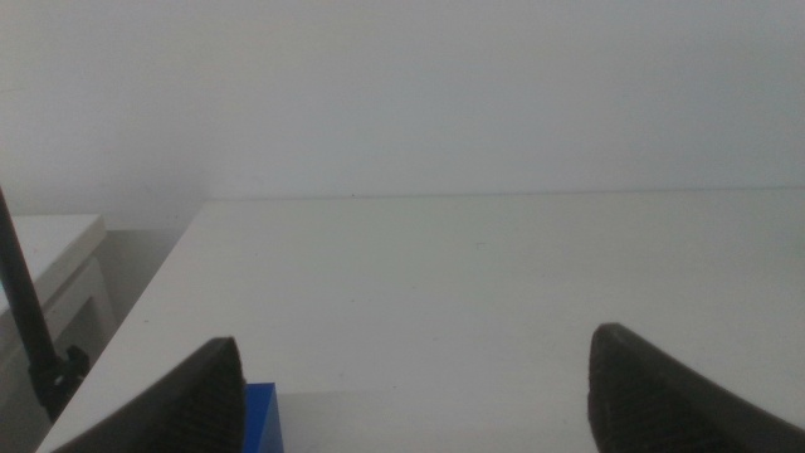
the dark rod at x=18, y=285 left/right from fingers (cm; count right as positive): -28.4
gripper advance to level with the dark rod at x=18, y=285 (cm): 27.6
